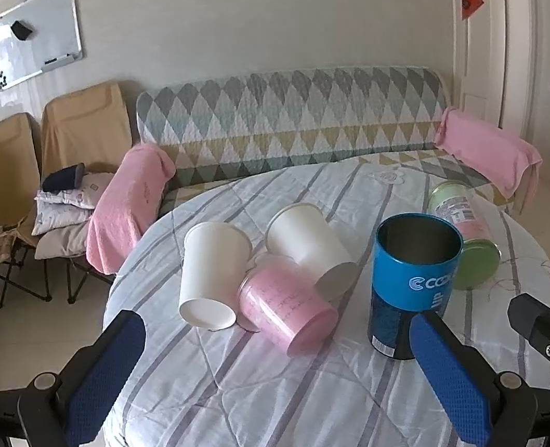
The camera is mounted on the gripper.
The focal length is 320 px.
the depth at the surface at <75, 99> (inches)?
About 49.1 in from the camera.

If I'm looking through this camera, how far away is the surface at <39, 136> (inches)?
I'd say 51.2 in.

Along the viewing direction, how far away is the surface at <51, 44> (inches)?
Estimated at 43.4 in.

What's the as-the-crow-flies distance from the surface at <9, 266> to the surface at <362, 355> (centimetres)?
It's about 164.3 cm.

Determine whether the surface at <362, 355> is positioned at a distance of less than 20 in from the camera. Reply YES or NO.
YES

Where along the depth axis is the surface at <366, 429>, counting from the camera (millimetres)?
I'd say 189 mm.

